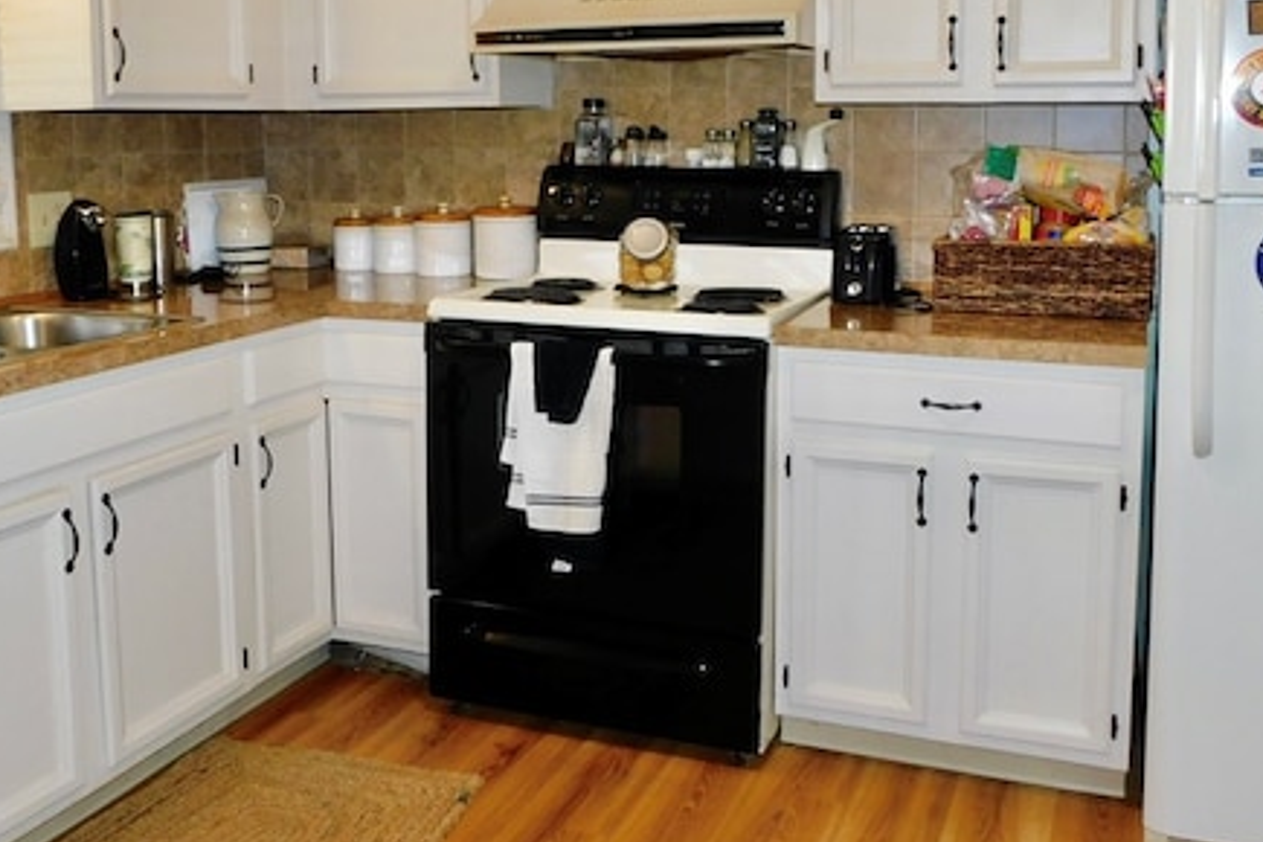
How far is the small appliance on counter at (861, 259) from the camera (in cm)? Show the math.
Endpoints: (865, 222), (865, 305)
Physical size ≈ 18.2 cm
Size in the image = 305 - 222 = 83 px
Focal length ≈ 1320 px
Distance = focal length · physical size / size in the image = 1320 · 18.2 / 83 = 289.4 cm
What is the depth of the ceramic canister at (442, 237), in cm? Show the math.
Endpoints: (442, 204), (442, 280)
Physical size ≈ 19.4 cm
Size in the image = 280 - 204 = 76 px
Distance = focal length · physical size / size in the image = 1320 · 19.4 / 76 = 336.9 cm
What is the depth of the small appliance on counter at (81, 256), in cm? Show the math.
Endpoints: (76, 198), (83, 303)
Physical size ≈ 23.9 cm
Size in the image = √((83 - 76)² + (303 - 198)²) = 105 px
Distance = focal length · physical size / size in the image = 1320 · 23.9 / 105 = 300.5 cm
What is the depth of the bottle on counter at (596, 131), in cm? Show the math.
Endpoints: (593, 96), (593, 165)
Physical size ≈ 17.7 cm
Size in the image = 165 - 96 = 69 px
Distance = focal length · physical size / size in the image = 1320 · 17.7 / 69 = 338.6 cm
